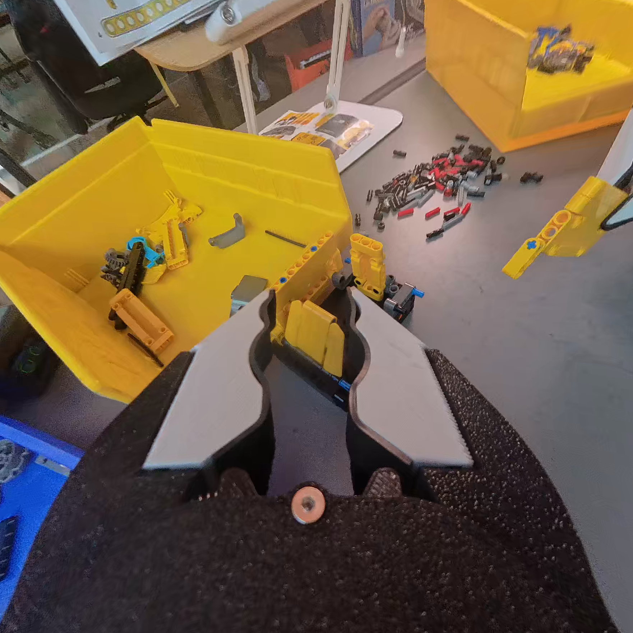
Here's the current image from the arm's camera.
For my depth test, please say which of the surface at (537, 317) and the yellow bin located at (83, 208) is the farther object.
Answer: The yellow bin located at (83, 208).
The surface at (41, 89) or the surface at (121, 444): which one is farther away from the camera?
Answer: The surface at (41, 89).
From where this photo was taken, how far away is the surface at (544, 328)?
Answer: Roughly 212mm.
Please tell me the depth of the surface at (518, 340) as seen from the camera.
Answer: Roughly 211mm.
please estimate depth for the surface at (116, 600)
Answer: Roughly 40mm.
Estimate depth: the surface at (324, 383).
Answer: Roughly 200mm.
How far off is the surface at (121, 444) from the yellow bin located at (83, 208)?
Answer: Roughly 376mm.
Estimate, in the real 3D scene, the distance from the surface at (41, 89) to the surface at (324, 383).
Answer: Roughly 5069mm.
